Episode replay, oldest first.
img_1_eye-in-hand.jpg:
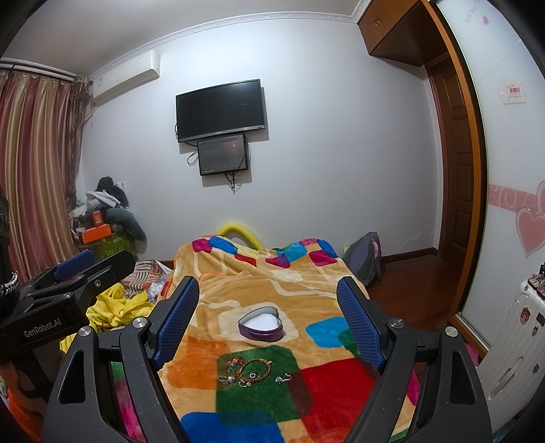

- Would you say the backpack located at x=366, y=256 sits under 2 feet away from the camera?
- no
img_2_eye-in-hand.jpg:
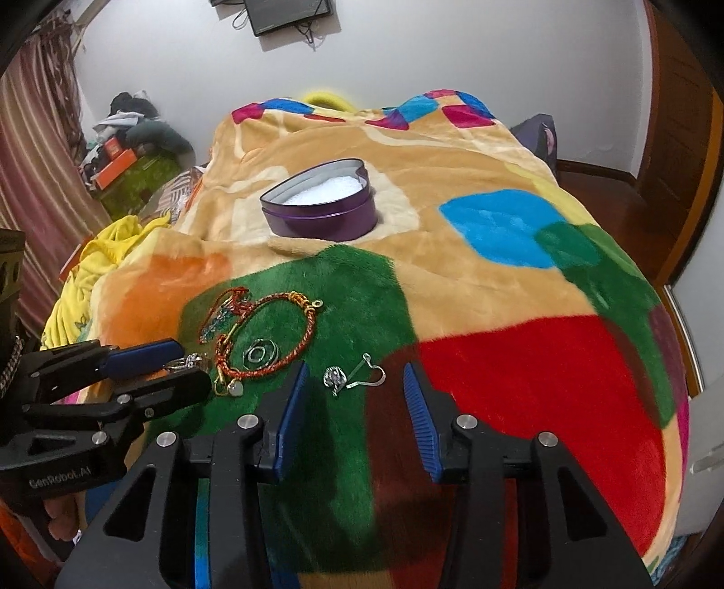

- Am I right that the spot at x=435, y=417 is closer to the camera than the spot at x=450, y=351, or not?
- yes
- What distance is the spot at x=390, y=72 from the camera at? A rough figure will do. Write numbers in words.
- three feet
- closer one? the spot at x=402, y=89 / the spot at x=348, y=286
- the spot at x=348, y=286
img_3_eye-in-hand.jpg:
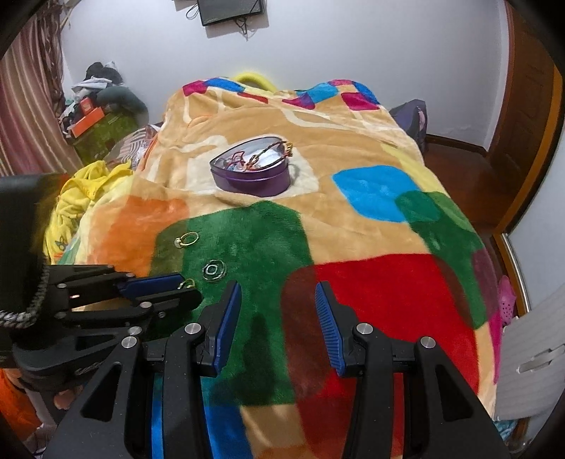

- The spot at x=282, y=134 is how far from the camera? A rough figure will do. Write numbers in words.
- one foot
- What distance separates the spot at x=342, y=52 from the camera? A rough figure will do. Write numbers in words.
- three feet
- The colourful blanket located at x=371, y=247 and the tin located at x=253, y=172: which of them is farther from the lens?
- the tin
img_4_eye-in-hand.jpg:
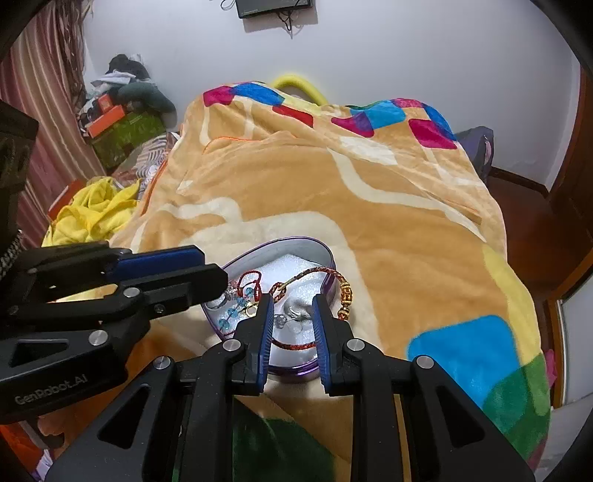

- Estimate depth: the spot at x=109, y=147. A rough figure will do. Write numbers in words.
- four feet
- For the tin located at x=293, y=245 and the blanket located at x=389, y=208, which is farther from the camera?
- the blanket
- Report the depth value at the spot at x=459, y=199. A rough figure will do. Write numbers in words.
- one foot
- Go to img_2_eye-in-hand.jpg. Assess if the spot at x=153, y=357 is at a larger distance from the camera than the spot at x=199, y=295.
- no
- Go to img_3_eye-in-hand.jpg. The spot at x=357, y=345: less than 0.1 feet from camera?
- no
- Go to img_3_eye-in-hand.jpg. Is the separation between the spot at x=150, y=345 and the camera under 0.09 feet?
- no
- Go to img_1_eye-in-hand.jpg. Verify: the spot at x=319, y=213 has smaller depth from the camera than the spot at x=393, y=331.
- no
